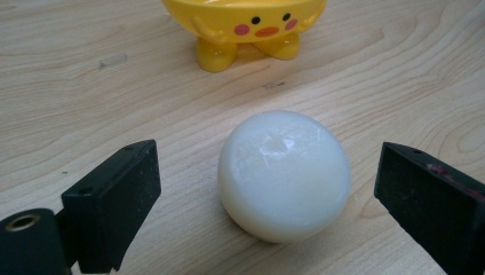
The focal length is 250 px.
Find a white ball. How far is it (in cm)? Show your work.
Pixel: (285, 167)
Edges: (219, 177), (350, 177)
Apparent span = 350 - 219 = 131 px
Real span ≈ 6.3 cm
Distance = focal length × real span / apparent span = 250 × 6.3 / 131 = 12.0 cm
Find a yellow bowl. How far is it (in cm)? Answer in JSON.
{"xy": [264, 23], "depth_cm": 15.7}
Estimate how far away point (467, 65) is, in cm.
22.8
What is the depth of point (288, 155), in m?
0.117
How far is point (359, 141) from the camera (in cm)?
17.3
